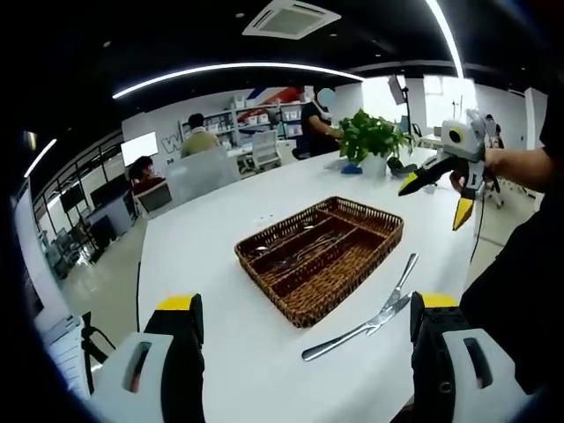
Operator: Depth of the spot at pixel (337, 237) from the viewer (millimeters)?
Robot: The spot at pixel (337, 237) sits about 463 millimeters away.
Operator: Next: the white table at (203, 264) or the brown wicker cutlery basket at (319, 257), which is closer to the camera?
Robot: The brown wicker cutlery basket is nearer.
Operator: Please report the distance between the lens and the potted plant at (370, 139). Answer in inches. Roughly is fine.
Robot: 29 inches or so.
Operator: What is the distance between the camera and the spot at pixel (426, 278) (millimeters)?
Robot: I'd say 302 millimeters.
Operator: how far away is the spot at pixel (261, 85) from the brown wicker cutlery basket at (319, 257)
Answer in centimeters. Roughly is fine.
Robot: Just about 564 centimeters.
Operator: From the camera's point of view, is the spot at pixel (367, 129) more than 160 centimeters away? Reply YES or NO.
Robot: NO
